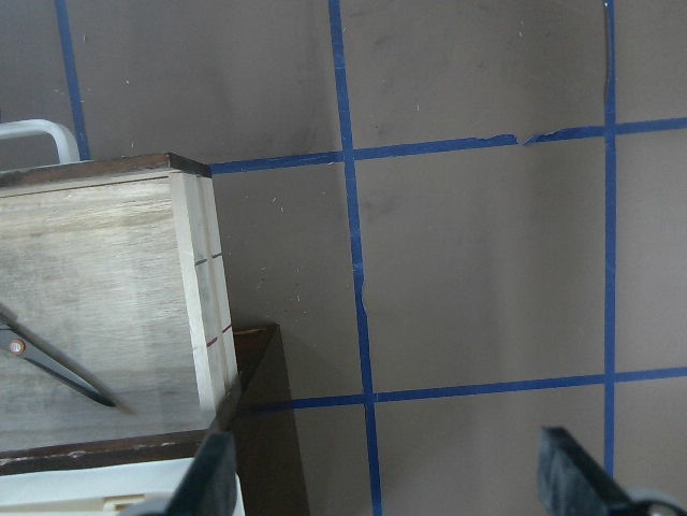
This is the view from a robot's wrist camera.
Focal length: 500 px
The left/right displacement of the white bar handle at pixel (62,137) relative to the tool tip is 27.4cm to the left.
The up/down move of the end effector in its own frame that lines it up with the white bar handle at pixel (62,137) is 14.0cm up.
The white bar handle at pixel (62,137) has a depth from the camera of 45.6cm.
